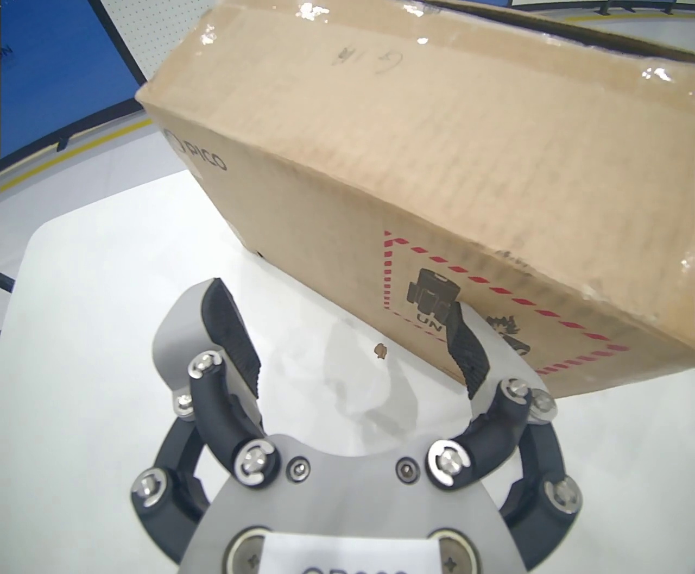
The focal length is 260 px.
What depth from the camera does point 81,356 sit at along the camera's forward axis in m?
0.255

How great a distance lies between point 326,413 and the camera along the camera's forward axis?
0.699 ft

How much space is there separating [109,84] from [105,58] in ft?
0.493

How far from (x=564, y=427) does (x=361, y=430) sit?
0.159 metres

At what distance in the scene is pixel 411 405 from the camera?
210 mm

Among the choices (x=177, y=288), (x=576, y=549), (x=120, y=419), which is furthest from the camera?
(x=177, y=288)

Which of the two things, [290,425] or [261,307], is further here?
[261,307]

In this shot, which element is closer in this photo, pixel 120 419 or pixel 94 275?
pixel 120 419

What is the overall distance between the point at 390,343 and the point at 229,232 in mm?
238

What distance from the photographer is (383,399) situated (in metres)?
0.214

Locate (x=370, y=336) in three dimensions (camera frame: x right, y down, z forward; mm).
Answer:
(16, 46, 241)

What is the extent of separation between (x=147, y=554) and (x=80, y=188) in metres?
1.969

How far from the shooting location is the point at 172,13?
135.9 centimetres

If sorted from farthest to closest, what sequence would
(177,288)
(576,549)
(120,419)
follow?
(177,288), (120,419), (576,549)

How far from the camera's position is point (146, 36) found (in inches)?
54.28

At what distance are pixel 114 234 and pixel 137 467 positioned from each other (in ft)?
0.963

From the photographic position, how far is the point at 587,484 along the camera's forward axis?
17.2cm

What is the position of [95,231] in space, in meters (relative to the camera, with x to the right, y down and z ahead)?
(-0.357, -0.076, 0.338)

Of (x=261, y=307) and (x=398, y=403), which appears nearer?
(x=398, y=403)

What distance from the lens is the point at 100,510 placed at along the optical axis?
0.613 ft

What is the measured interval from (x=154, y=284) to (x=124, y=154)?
6.014ft

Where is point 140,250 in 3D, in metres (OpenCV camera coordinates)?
(-0.270, -0.047, 0.317)

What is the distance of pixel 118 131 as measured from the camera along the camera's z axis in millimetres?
1604
